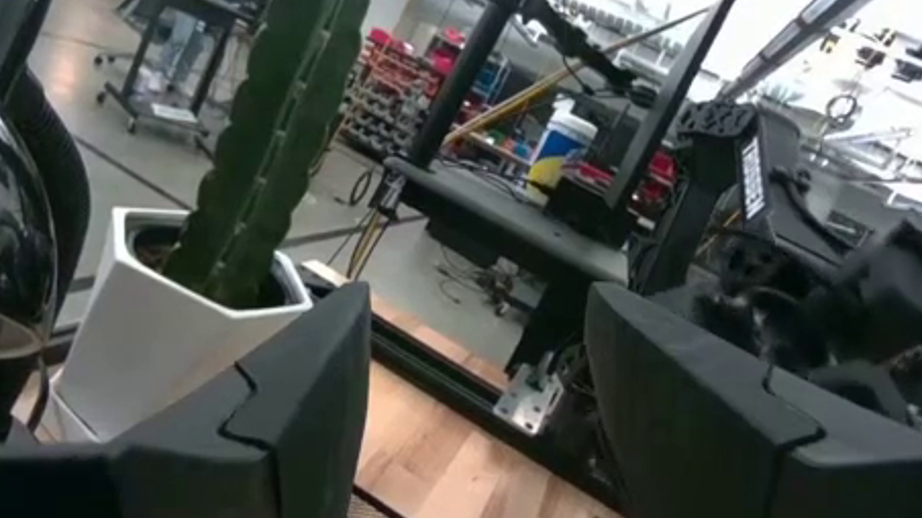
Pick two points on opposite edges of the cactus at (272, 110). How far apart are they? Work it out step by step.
Physical size ≈ 5.9 cm
Endpoints: (235, 96), (326, 132)
Size in pixels = √((326 - 235)² + (132 - 96)²) = 98 px
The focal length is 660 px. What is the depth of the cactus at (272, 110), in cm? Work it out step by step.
Depth = focal length · physical size / size in pixels = 660 · 5.9 / 98 = 39.7 cm
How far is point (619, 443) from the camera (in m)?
0.093
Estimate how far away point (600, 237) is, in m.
1.255
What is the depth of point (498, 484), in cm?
60.1
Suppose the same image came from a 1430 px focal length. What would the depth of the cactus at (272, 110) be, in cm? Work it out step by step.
Depth = focal length · physical size / size in pixels = 1430 · 5.9 / 98 = 86.1 cm
